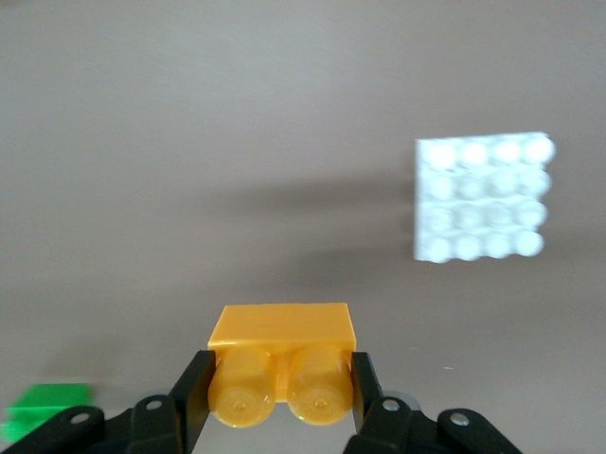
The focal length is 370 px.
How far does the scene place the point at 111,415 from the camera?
1.476 feet

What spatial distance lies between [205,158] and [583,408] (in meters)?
0.56

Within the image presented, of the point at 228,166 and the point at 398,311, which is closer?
the point at 228,166

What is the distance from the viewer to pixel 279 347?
15.3cm

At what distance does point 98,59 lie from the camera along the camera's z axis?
33.5cm

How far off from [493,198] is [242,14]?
298 millimetres

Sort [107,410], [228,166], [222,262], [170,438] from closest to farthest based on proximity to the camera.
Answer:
[170,438] < [228,166] < [222,262] < [107,410]

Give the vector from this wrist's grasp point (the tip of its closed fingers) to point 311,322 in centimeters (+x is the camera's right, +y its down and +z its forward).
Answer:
(1.3, -2.0, 0.6)

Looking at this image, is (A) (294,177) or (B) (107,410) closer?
(A) (294,177)

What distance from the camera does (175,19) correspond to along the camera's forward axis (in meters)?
0.33

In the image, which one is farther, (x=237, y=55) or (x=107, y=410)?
(x=107, y=410)

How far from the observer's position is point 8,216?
374 millimetres

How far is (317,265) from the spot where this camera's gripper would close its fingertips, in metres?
0.24

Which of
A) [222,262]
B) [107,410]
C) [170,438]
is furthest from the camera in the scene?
[107,410]

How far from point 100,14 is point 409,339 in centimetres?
45.6

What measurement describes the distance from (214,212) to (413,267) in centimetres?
22.3

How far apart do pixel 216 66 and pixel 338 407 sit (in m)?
0.31

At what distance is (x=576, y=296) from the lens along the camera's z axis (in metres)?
0.42

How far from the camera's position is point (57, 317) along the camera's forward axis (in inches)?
16.11

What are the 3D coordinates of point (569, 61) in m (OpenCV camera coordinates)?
(0.253, -0.162, 0.349)

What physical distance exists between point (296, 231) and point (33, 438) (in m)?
0.30

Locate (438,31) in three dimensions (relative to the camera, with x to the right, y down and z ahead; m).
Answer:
(0.123, -0.185, 0.337)

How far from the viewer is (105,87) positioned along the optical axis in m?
0.34

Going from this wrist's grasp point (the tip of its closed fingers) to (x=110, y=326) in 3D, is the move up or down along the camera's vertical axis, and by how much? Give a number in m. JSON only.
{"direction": "down", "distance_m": 0.047}

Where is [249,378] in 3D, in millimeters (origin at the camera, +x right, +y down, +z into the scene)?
(-21, 55, 137)

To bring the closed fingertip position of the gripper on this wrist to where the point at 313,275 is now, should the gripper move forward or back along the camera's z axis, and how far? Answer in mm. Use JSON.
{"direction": "forward", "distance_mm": 241}

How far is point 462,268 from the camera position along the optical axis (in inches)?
16.11
